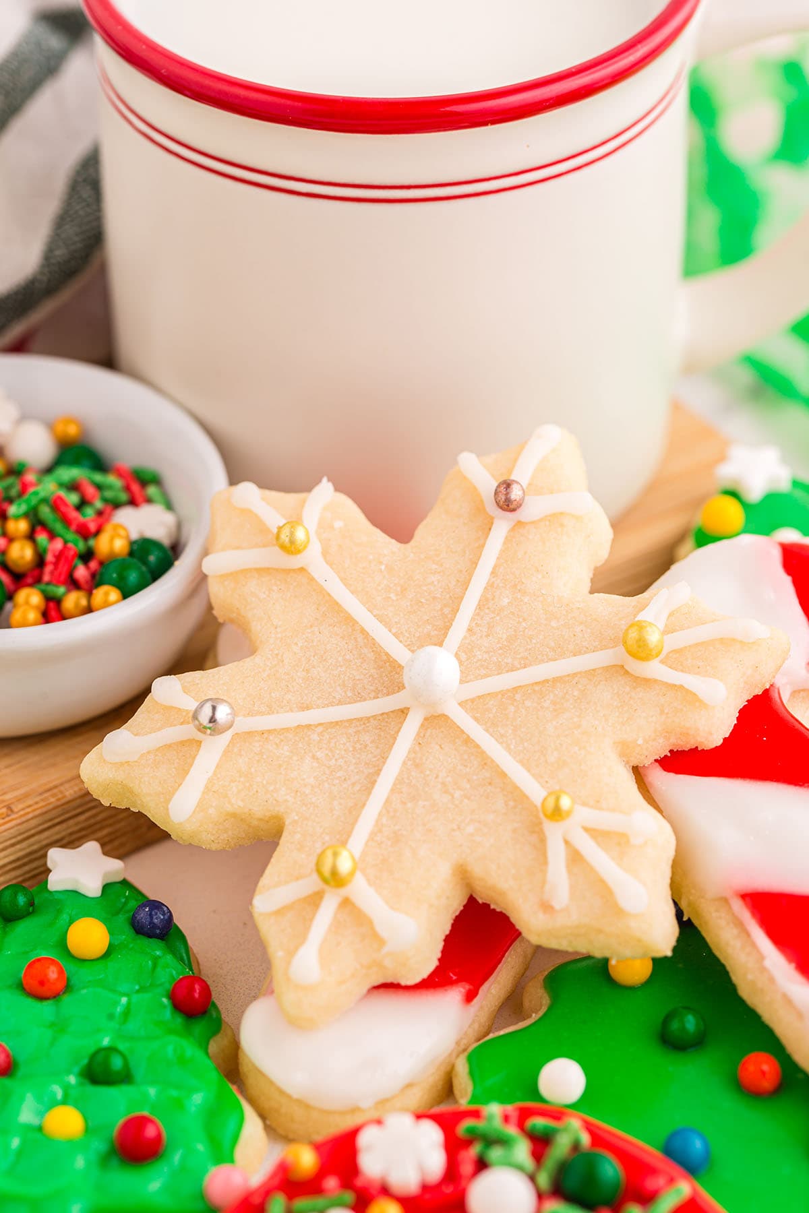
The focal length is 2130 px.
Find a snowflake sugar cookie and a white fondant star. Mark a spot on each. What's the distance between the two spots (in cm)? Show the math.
Snowflake sugar cookie: at (437, 722), depth ≈ 26.5 cm
White fondant star: at (83, 870), depth ≈ 27.9 cm
Difference in the image plane ≈ 5.0 cm
Depth difference = 27.9 - 26.5 = 1.4 cm
Distance = √(difference in the image plane² + depth difference²) = √(5.0² + 1.4²) = 5.2 cm
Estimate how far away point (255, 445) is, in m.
0.309
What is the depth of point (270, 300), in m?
0.291
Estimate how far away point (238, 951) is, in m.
0.286
